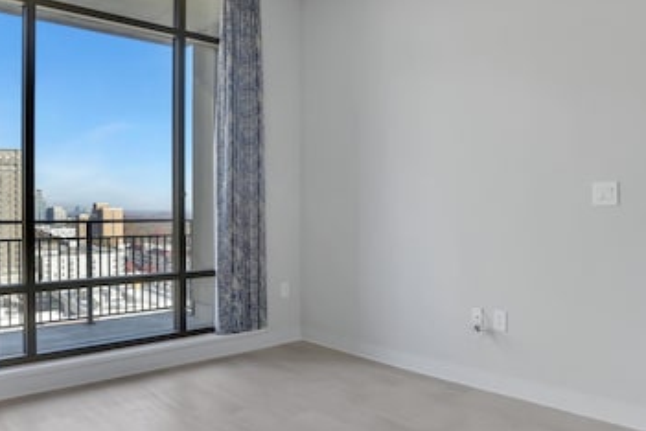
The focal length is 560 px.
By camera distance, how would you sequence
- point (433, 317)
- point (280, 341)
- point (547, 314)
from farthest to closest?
point (280, 341), point (433, 317), point (547, 314)

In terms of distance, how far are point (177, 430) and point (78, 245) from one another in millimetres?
2276

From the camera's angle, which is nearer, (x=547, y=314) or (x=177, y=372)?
(x=547, y=314)

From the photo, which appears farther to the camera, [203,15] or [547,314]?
[203,15]

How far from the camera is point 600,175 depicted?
9.65ft

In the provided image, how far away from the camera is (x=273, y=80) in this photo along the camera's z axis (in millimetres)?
4576

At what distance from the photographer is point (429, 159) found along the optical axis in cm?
377

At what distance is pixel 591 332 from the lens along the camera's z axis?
2982 millimetres

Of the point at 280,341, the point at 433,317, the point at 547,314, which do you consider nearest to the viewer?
the point at 547,314

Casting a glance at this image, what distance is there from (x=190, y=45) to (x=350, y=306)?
2.36m

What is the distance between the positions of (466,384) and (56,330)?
10.9 ft

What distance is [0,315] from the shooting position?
140 inches

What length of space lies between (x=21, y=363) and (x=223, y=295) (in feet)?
4.60

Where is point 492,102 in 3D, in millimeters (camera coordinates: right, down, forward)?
(1033, -693, 3410)

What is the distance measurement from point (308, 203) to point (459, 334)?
5.63 feet

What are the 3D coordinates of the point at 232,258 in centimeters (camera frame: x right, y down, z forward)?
(-69, 33, 424)

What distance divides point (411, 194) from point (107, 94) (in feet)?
9.17

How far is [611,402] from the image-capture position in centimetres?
290

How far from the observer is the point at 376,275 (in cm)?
413

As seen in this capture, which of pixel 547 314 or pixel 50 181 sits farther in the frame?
pixel 50 181

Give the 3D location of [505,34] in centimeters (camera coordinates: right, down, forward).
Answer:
(109, -109, 334)

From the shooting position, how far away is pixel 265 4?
178 inches

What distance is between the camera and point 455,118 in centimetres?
361
